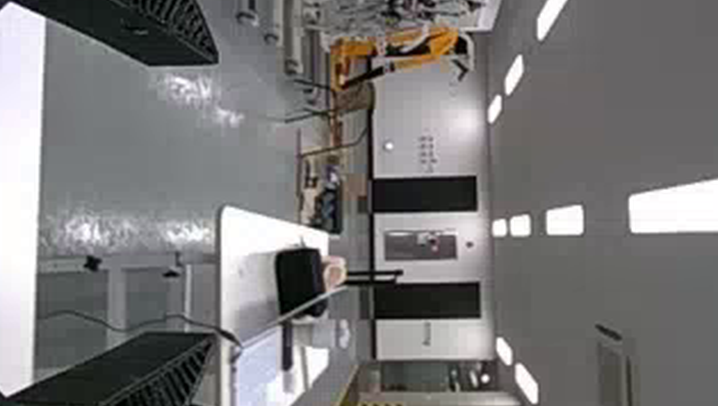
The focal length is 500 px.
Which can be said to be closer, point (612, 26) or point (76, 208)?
point (76, 208)

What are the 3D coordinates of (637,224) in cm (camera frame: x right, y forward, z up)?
(198.5, 337.3, -15.5)

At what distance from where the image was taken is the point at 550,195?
5714 millimetres

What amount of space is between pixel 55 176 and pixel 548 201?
5281mm

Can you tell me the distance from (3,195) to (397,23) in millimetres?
3880

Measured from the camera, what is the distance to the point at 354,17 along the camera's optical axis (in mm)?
4975

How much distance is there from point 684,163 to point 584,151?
1.769 m

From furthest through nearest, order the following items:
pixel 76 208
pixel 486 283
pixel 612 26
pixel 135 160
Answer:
pixel 486 283, pixel 612 26, pixel 135 160, pixel 76 208

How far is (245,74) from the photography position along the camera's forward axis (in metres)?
3.299

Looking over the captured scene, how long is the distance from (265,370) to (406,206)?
7.534 metres

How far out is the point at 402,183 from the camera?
28.928 ft

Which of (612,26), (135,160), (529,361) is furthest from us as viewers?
(529,361)

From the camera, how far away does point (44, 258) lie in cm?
156.8

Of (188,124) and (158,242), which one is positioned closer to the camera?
(158,242)

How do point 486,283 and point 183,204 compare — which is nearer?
point 183,204

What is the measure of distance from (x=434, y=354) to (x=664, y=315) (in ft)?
20.680

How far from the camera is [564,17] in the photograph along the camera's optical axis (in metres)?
4.994

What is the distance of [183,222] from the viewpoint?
2.448m

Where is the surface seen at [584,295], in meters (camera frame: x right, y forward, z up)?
(2.157, 4.563, -0.883)

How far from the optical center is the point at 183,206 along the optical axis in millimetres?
2452

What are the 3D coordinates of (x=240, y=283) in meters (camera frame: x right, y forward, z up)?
(-0.287, 1.231, -0.198)

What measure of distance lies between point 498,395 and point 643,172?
5625 mm

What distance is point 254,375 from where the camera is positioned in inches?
49.84
